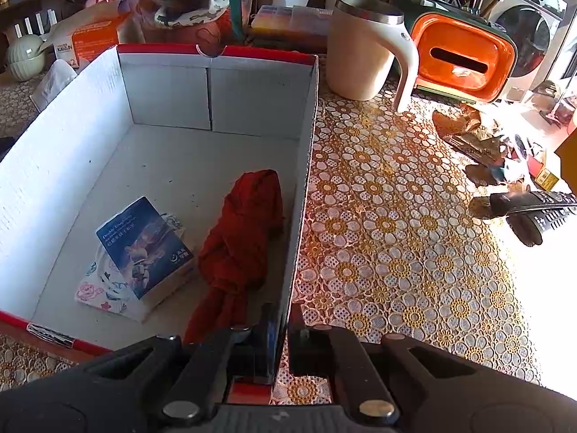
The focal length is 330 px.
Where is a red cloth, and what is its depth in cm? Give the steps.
Location: (243, 242)
Edges: (201, 246), (267, 270)
Size in the image = √((267 - 201)² + (270 - 246)²) = 70 px
Real size ≈ 4.8 cm
Distance = focal length · real size / size in the image = 330 · 4.8 / 70 = 22.6 cm
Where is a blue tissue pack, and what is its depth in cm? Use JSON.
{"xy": [145, 242], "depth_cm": 22.5}
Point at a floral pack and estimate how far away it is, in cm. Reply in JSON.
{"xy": [100, 286], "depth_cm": 23.2}
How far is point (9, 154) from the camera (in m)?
0.170
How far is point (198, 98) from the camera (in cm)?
31.4
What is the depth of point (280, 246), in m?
0.256
